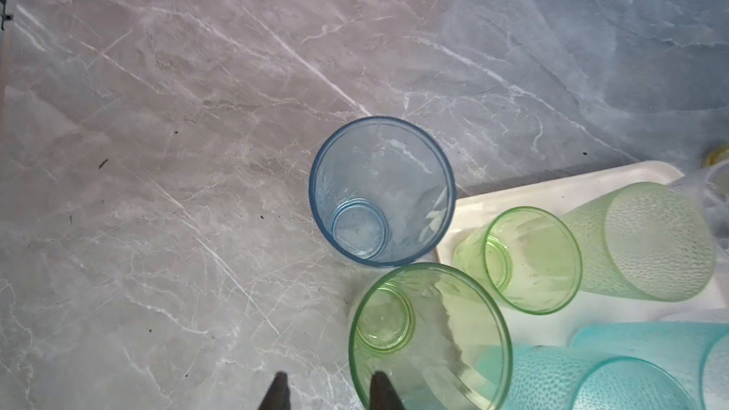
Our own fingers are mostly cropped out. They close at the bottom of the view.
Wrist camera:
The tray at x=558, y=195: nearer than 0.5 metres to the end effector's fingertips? Yes
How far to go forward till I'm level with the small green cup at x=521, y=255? Approx. 0.176 metres
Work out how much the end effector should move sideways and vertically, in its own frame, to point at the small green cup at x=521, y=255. Right 0.176 metres, down 0.074 metres
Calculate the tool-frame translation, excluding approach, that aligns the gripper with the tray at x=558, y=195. Right 0.236 metres, down 0.042 metres
